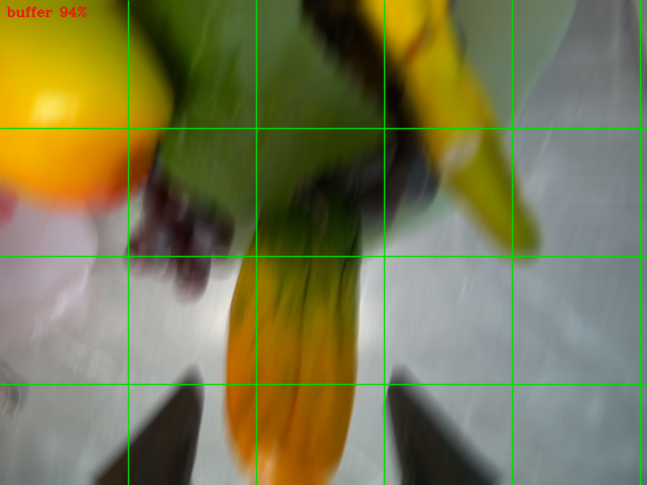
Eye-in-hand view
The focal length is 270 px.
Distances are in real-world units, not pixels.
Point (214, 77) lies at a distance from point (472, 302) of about 8.4 inches.
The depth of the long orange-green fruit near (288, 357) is 3.2 inches.
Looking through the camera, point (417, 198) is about 4.3 inches away.
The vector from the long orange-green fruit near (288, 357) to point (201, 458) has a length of 10.5 inches.
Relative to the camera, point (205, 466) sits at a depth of 10.4 inches.
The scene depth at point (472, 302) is 8.3 inches.
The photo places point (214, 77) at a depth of 2.5 inches.
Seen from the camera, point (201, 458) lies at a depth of 10.3 inches.
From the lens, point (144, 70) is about 2.3 inches away.
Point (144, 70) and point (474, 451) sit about 12.6 inches from each other.
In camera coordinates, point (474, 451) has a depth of 9.7 inches.
